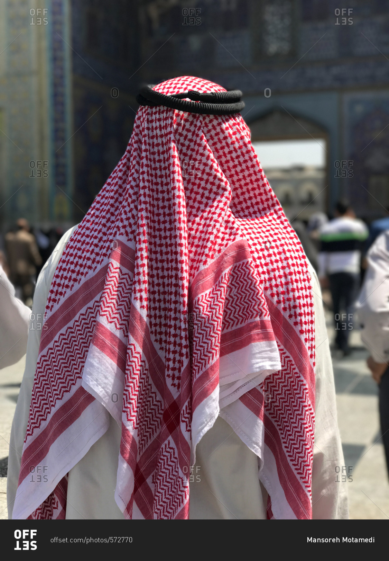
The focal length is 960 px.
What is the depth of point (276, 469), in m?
1.63
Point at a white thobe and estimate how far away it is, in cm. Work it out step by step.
Position in the image: (214, 448)
Edges: (13, 428), (343, 462)
Span in the image = sqrt((343 - 13)^2 + (462 - 428)^2) = 332 px
Real span: about 55.6 cm
Depth = focal length * real span / span in the image = 960 * 55.6 / 332 = 160.8 cm
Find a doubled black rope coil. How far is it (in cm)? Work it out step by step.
Position in the image: (196, 103)
Edges: (136, 97), (243, 104)
Span in the image = sqrt((243 - 136)^2 + (104 - 97)^2) = 107 px
Real span: about 18.3 cm
Depth = focal length * real span / span in the image = 960 * 18.3 / 107 = 164.2 cm
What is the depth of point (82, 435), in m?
1.59
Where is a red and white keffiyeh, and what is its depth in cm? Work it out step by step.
Position in the image: (178, 325)
Edges: (148, 517), (212, 83)
Span in the image = sqrt((212 - 148)^2 + (517 - 83)^2) = 439 px
Real span: about 73.5 cm
Depth = focal length * real span / span in the image = 960 * 73.5 / 439 = 160.7 cm
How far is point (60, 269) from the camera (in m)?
1.64
